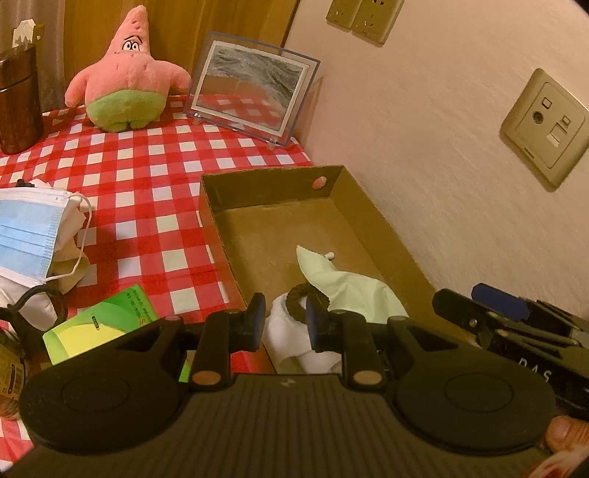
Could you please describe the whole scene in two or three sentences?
A tabletop beside a pale wall holds an open box with white and pale green cloth in it, along with a face mask, a green and yellow packet and some dark containers. A pink plush toy and a framed picture stand towards the back. Black gripper parts fill the bottom of the view, and there are outlet or socket plates on the wall.
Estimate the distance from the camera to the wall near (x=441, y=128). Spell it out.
twenty-six centimetres
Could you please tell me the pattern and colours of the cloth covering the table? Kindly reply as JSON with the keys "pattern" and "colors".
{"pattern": "checked", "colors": ["red", "white"]}
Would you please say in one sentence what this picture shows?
A black gripper is held over an open cardboard box with pieces of cloth inside, on a cluttered table beside a wall.
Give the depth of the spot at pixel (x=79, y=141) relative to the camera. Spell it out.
thirty-six centimetres
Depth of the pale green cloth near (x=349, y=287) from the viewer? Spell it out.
twenty-seven centimetres
